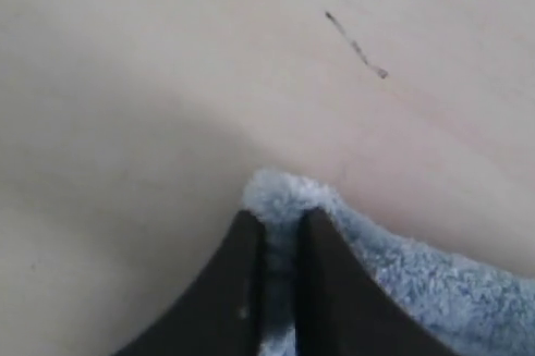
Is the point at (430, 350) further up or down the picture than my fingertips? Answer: The point at (430, 350) is further down in the picture.
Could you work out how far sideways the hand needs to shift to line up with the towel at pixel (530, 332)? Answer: My estimate is 5.1 centimeters to the right.
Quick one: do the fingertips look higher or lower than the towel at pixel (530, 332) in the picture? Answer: The fingertips are higher in the picture.
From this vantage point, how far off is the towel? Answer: I'd estimate 11.1 centimeters.
